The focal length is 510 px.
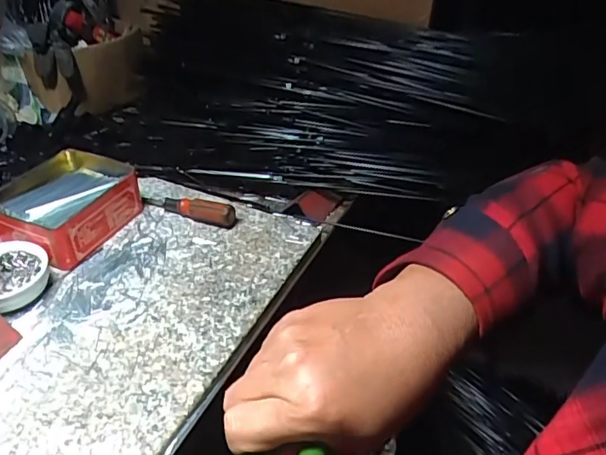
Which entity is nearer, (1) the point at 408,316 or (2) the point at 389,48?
(1) the point at 408,316

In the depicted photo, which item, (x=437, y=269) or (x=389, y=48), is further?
(x=389, y=48)

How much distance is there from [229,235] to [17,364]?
0.720ft

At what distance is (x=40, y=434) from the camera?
33.5cm

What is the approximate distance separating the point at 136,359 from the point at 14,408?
8.8 cm

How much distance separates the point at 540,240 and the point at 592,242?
0.03 metres

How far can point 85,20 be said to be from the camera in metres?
0.69

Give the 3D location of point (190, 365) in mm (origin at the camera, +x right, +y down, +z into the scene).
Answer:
(-86, 106, 385)

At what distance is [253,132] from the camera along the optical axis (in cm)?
62.9

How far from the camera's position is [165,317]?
1.384 feet

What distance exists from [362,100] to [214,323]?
34.0cm

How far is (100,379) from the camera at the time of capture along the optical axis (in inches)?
14.59

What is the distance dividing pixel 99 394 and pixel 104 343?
0.05m

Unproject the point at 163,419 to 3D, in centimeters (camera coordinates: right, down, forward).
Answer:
(-9.7, 13.3, 34.8)

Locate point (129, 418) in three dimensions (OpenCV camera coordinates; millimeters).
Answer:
(-120, 132, 346)

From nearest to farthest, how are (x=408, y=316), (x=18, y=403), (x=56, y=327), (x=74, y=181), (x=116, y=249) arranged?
(x=408, y=316) → (x=18, y=403) → (x=56, y=327) → (x=116, y=249) → (x=74, y=181)

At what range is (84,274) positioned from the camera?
45.9 centimetres

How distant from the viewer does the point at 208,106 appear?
637mm

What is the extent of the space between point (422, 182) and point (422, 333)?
325 millimetres

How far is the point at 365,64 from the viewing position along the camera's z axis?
1.962 ft

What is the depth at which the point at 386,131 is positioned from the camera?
0.61m

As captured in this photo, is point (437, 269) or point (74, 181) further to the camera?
point (74, 181)

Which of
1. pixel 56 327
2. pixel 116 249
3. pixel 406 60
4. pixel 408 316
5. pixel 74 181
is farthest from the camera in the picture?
pixel 406 60
